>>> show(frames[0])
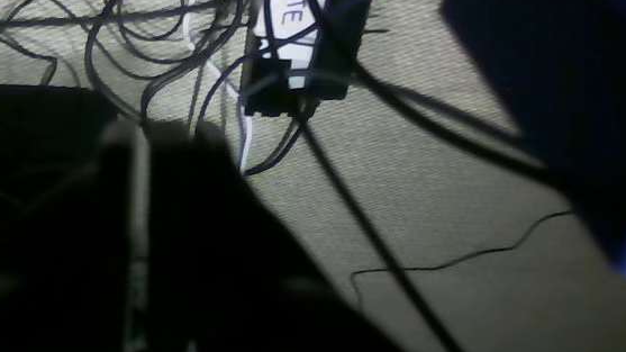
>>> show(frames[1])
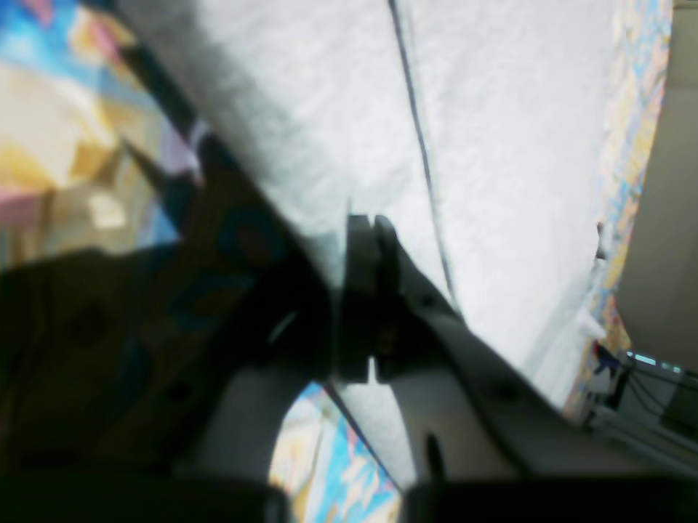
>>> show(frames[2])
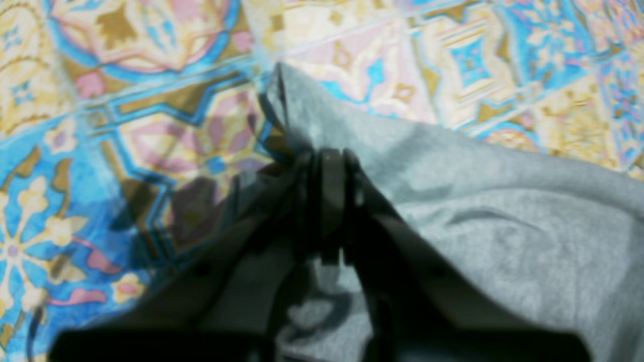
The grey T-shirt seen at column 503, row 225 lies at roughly 182 millimeters from the camera.
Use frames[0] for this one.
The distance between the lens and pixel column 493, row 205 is 817 millimeters.
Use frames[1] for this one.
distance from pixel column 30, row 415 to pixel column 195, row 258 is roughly 44 millimeters
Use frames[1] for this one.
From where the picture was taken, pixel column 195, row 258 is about 96 millimeters away.
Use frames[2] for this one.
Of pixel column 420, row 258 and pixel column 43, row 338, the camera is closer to pixel column 420, row 258.
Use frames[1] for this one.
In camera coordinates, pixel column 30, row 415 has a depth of 77 millimeters.
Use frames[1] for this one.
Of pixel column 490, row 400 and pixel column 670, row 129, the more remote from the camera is pixel column 670, row 129.
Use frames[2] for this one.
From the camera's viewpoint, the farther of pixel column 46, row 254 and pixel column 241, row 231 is pixel column 46, row 254.
